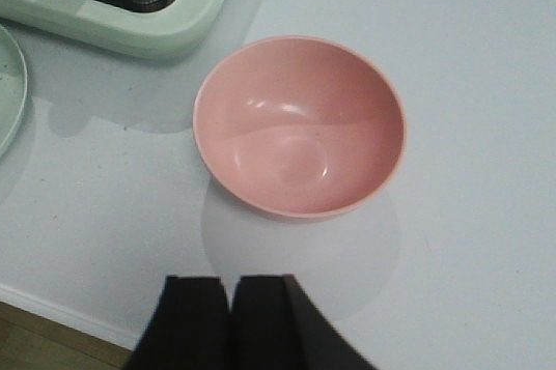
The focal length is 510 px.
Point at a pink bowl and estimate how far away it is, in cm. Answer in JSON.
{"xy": [301, 126], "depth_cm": 37.0}
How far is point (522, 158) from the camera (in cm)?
38.0
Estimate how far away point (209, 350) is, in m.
0.09
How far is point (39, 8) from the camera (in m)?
0.36
